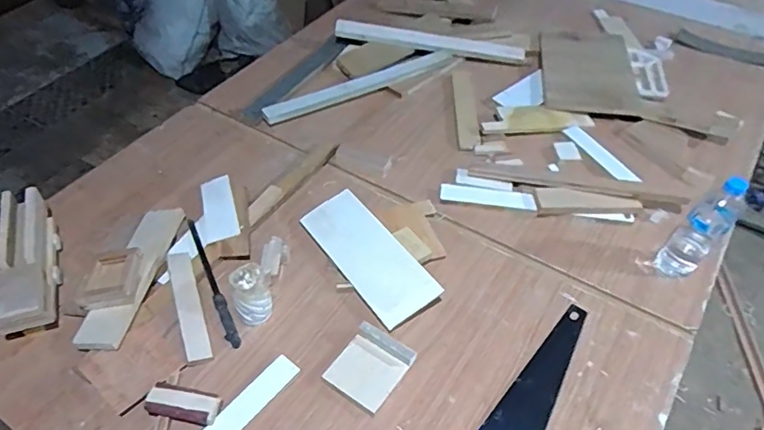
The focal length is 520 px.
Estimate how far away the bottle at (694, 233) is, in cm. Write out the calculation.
Edge pixels: (746, 179), (662, 275)
True size ≈ 22.6 cm
Size in pixels = √((746 - 662)² + (275 - 179)²) = 128 px
Distance from the camera = focal length × true size / size in pixels = 520 × 22.6 / 128 = 91.8 cm
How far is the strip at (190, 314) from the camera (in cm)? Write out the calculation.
Edge pixels: (177, 253), (200, 362)
True size ≈ 19.7 cm
Size in pixels = √((200 - 177)² + (362 - 253)²) = 111 px
Distance from the camera = focal length × true size / size in pixels = 520 × 19.7 / 111 = 92.3 cm
